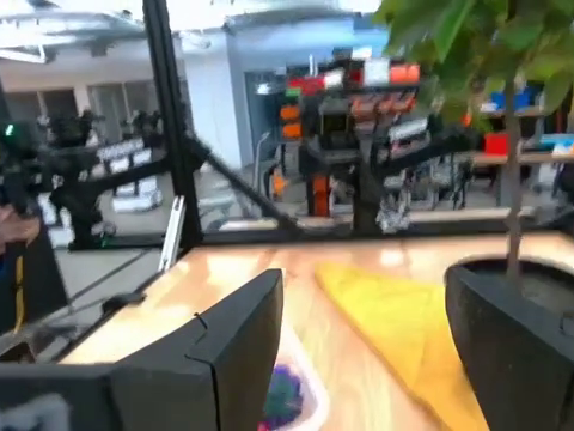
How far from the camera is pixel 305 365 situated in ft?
1.049

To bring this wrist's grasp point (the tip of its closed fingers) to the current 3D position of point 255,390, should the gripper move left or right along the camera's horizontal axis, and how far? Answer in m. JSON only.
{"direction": "left", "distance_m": 0.028}

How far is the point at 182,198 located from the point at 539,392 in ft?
2.517

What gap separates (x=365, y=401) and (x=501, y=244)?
18.45 inches

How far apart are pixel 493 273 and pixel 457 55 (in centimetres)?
22.2

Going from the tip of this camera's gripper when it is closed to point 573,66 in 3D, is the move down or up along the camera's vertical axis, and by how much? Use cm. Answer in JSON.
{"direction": "up", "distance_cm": 12.8}

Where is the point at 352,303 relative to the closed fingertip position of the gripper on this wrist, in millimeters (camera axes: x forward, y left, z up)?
(400, -66, -97)

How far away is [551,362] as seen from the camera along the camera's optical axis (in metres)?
0.058

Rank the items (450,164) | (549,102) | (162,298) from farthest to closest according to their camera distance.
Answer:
(450,164) → (162,298) → (549,102)

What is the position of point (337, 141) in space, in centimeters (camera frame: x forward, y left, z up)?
(62.5, -8.4, 11.9)

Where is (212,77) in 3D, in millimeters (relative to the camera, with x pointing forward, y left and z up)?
(5198, 963, 1808)

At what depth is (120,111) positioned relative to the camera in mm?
5038

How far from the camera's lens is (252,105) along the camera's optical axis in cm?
519.8

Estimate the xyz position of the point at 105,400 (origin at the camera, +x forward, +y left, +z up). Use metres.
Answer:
(0.037, 0.016, -0.017)

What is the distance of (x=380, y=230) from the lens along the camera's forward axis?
2.470ft

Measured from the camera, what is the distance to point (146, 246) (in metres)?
0.838

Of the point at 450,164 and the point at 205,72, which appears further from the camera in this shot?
the point at 205,72

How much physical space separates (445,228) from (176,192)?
533 mm

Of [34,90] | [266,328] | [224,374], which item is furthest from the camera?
[34,90]

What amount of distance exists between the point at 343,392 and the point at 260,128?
16.684ft

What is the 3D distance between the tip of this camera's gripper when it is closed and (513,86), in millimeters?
230

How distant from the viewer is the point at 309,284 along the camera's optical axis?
58.9cm

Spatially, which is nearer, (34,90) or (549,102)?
(549,102)

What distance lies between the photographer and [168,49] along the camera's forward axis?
0.739 meters

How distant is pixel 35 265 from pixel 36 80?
3.446m

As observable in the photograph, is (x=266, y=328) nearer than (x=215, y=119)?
Yes

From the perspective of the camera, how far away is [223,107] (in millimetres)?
5263
